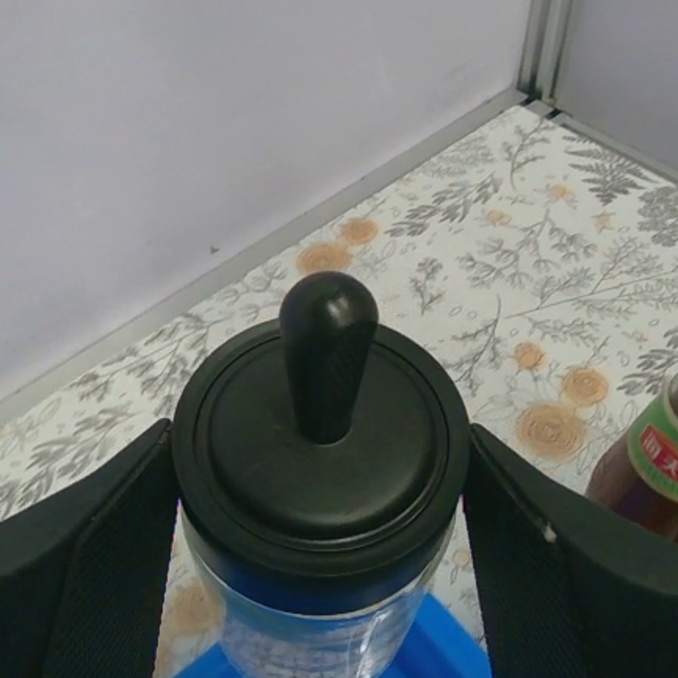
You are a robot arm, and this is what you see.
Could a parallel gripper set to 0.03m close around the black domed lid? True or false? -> false
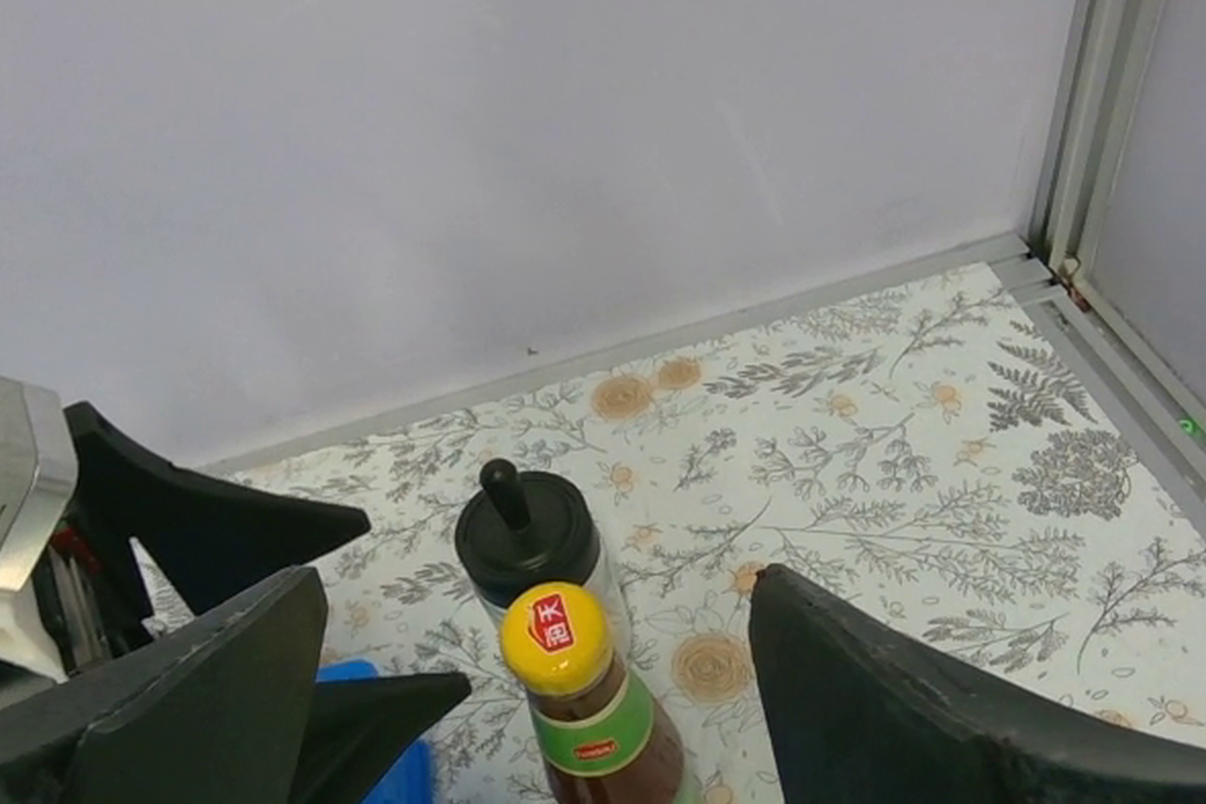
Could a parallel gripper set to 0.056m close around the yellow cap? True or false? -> true
